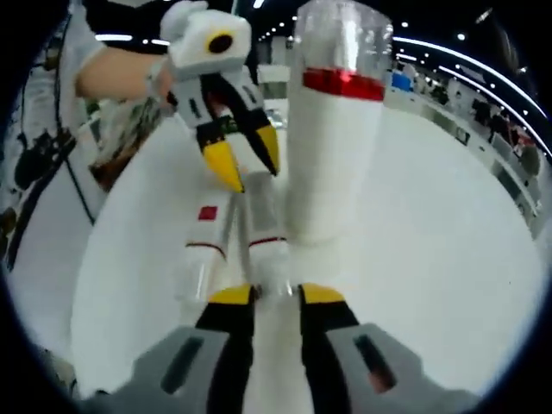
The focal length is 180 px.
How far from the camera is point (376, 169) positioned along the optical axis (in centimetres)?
25.1

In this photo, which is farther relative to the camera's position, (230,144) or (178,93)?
(230,144)

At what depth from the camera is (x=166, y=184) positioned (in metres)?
0.215

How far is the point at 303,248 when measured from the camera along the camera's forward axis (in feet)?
0.505

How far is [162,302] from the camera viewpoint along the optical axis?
0.112 m

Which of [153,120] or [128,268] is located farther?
[153,120]

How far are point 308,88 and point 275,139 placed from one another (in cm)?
10.0

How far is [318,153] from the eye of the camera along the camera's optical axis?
86 mm

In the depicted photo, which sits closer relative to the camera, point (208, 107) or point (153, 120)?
point (208, 107)

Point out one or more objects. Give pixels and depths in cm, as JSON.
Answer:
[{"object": "tall bottle", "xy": [332, 147], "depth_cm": 8.1}]

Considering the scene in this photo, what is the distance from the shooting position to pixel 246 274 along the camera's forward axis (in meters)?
0.136

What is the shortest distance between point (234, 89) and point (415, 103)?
2.570 metres

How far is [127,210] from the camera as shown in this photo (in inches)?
7.04

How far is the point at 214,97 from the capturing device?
6.67 inches

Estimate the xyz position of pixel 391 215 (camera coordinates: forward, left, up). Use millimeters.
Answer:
(184, -135, -10)

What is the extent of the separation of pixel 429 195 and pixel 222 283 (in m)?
0.310

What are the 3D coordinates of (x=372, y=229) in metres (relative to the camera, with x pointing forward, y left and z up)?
(0.169, -0.099, -0.024)

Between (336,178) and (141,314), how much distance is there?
0.591 ft
